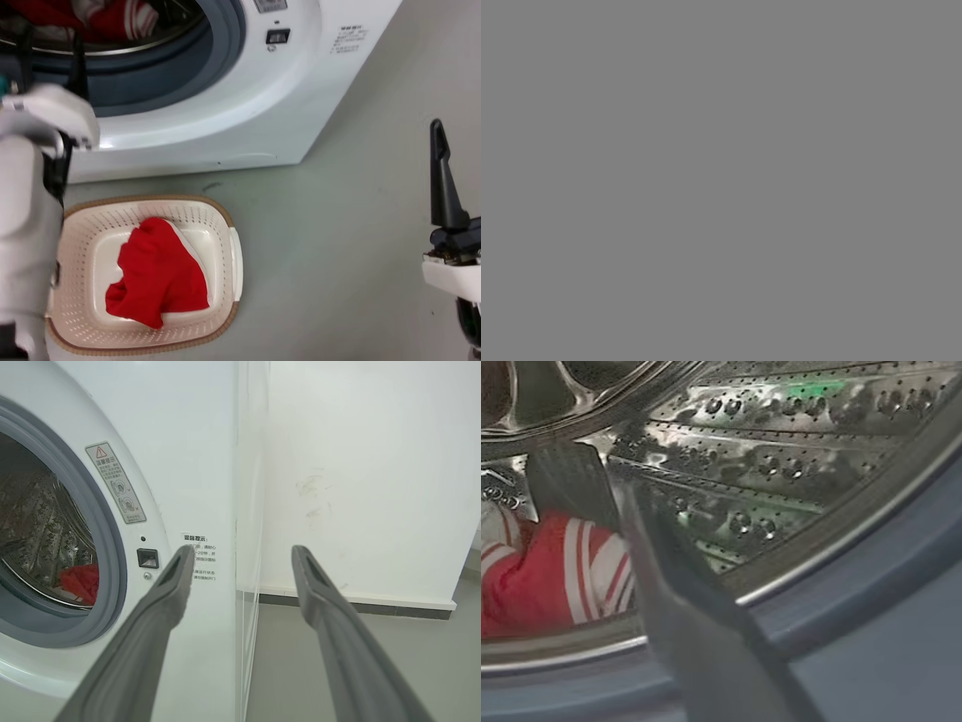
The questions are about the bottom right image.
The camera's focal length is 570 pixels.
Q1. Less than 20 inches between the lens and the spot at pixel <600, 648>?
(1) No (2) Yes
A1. (2) Yes

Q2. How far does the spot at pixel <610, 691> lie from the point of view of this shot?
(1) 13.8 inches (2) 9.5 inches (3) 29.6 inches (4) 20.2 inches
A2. (2) 9.5 inches

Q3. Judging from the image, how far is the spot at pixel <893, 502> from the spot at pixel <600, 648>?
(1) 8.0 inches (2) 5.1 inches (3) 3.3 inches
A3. (2) 5.1 inches

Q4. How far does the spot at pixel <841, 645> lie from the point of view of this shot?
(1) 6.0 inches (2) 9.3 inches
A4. (2) 9.3 inches

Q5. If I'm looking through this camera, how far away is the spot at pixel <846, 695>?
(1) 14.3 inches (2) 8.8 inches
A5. (2) 8.8 inches

